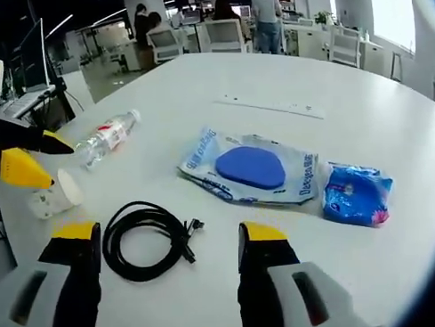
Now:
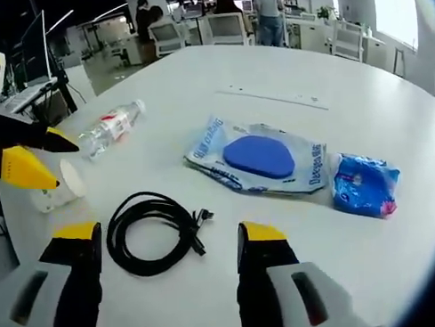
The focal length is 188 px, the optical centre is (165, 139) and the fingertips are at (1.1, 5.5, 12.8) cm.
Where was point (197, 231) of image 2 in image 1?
[189, 239]
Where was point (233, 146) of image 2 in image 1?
[225, 157]
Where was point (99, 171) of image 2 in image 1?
[95, 180]
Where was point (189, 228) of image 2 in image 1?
[181, 237]
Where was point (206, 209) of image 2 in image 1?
[197, 219]
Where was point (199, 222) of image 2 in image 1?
[190, 231]
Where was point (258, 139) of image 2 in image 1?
[250, 150]
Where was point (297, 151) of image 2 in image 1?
[289, 161]
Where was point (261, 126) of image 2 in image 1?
[254, 136]
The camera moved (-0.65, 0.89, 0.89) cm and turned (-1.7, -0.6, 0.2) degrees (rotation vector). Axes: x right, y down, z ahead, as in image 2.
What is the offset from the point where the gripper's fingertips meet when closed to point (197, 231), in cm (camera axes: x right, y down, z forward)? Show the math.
In image 1: (189, 239)
Lens distortion: too large to triangulate
Depth: about 20.0 cm
Right of the camera: about 3.8 cm
Down from the camera: about 10.8 cm
From the fingertips = (right, down, depth) - fingertips = (3.8, 10.8, 20.0) - (1.1, 5.5, 12.8) = (2.7, 5.3, 7.2) cm
Between the fingers? no
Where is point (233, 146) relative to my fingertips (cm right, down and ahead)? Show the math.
In image 1: (225, 157)
Lens distortion: small
Corrected for the turn = (225, 157) rotated by (1.7, 0.6, -0.2) degrees = (227, 151)
Shift in x = 227 - 233 = -6 px, too small to triangulate
Depth: about 27.9 cm
Right of the camera: about 10.5 cm
Down from the camera: about 1.1 cm
From the fingertips = (right, down, depth) - fingertips = (10.5, 1.1, 27.9) - (1.1, 5.5, 12.8) = (9.4, -4.4, 15.1) cm
Between the fingers? no
